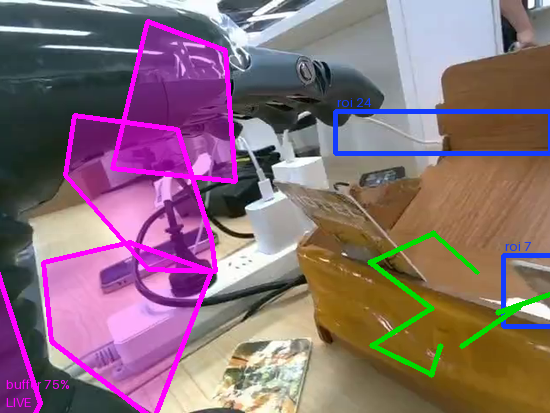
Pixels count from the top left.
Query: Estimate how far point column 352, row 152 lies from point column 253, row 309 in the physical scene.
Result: Looks like 20.0 inches.
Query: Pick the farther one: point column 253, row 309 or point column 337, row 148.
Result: Point column 337, row 148 is more distant.
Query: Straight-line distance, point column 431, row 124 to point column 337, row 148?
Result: Close to 13.8 inches.
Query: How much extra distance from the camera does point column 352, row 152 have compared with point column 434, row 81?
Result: 12.4 inches farther.
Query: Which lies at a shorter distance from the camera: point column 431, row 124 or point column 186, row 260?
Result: Point column 186, row 260, by the look of it.
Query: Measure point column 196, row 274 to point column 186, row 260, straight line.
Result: 0.6 inches
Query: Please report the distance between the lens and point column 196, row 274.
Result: The depth is 12.1 inches.
